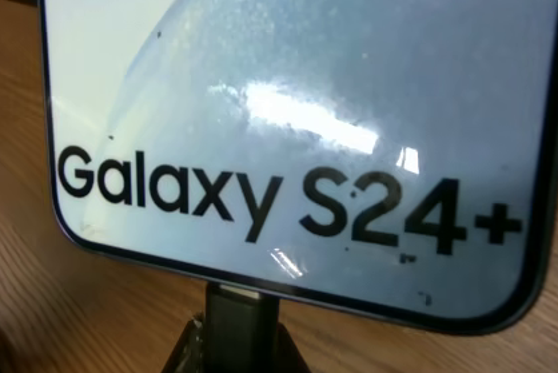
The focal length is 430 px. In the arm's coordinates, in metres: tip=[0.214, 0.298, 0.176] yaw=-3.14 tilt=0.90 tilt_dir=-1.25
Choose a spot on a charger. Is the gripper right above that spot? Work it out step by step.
Charger: at (232, 308)
Going straight down, the gripper lands at: (367, 363)
Error right in the image ≈ 0.009 m (as if seen from straight overhead; perspective puts the point's pixel left of the landing spot)
Error up in the image ≈ 0.003 m
Image right, in the arm's axes = (cos(yaw), sin(yaw)) = (cos(-3.14), sin(-3.14)) = (-1.000, -0.002)
Image up, in the arm's axes = (-sin(yaw), cos(yaw)) = (0.002, -1.000)
Move = error right × image right + error up × image up = 0.009 × (-1.000, -0.002) + 0.003 × (0.002, -1.000) = (-0.009, -0.003) m
Target = tip + move = (0.214, 0.298) + (-0.009, -0.003) = (0.205, 0.295) m
Distance to move = √((-0.009)² + (-0.003)²) = 0.009 m
Lined up (within 0.02 m)? 0.009 < 0.02, so yes
